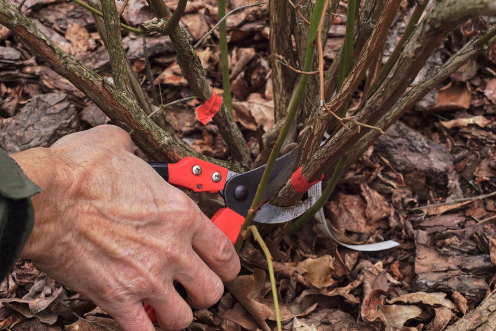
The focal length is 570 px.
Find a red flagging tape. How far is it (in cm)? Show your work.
Position in the image: (209, 108)
Opposite edges: (200, 121), (218, 95)
Size in the image = sqrt((218 - 200)**2 + (121 - 95)**2) = 32 px
Real size ~ 2.2 cm
Distance from the camera = focal length * real size / size in the image = 570 * 2.2 / 32 = 39.2 cm
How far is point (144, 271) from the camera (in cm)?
34.7
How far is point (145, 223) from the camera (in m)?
0.351
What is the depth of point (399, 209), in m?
0.487
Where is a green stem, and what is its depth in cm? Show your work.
Position in the image: (321, 198)
Opposite edges: (291, 235), (350, 153)
Size in the image = sqrt((350 - 291)**2 + (235 - 153)**2) = 101 px
Real size ~ 7.5 cm
Distance from the camera = focal length * real size / size in the image = 570 * 7.5 / 101 = 42.3 cm
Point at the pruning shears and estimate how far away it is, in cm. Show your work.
Position in the image: (234, 192)
Opposite edges: (151, 164), (314, 198)
Size in the image = sqrt((314 - 151)**2 + (198 - 164)**2) = 167 px
Real size ~ 11.8 cm
Distance from the camera = focal length * real size / size in the image = 570 * 11.8 / 167 = 40.3 cm
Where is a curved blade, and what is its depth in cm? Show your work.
Position in the image: (254, 182)
Opposite edges: (225, 201), (297, 156)
Size in the image = sqrt((297 - 225)**2 + (201 - 156)**2) = 85 px
Real size ~ 6.0 cm
Distance from the camera = focal length * real size / size in the image = 570 * 6.0 / 85 = 40.2 cm
